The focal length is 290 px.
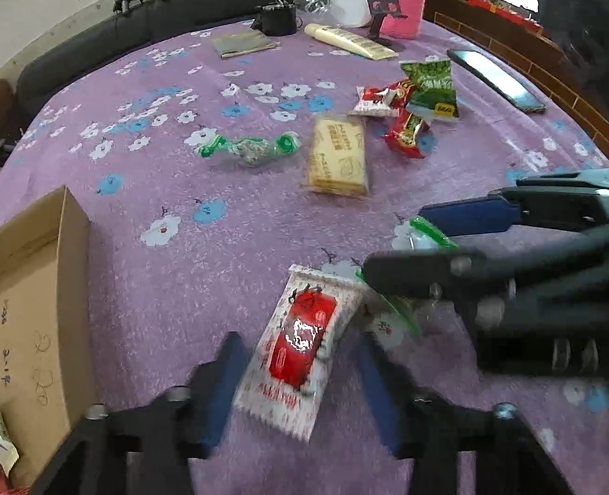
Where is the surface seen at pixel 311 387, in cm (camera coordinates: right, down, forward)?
(0.3, 5.5, 10.4)

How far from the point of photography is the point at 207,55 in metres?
0.345

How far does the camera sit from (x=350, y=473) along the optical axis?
91mm

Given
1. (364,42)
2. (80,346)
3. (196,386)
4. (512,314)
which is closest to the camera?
(512,314)

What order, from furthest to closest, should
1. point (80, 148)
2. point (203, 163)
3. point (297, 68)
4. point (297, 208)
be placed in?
point (297, 68)
point (80, 148)
point (203, 163)
point (297, 208)

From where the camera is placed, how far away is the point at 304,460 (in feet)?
0.313

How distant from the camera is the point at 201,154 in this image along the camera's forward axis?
0.609 feet

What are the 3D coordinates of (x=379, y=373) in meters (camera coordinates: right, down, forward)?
(0.025, 0.040, 0.085)

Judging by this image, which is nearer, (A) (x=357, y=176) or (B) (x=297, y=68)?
(A) (x=357, y=176)

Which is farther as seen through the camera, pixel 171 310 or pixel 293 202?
pixel 293 202

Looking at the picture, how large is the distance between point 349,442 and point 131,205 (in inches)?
7.79

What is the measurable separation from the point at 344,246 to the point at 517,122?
27.6 cm

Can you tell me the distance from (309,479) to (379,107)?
0.243 metres

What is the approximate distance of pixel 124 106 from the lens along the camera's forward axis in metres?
0.275

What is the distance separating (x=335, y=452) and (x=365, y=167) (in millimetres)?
161

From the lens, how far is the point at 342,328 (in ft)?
0.389

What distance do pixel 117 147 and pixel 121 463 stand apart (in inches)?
10.37

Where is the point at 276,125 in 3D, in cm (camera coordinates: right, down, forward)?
(-2.2, -9.9, 21.8)

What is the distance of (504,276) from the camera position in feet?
0.216

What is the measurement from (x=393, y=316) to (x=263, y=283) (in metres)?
0.066

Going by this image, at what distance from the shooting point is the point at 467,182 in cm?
18.4

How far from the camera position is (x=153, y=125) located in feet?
0.765

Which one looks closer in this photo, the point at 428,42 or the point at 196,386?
the point at 196,386
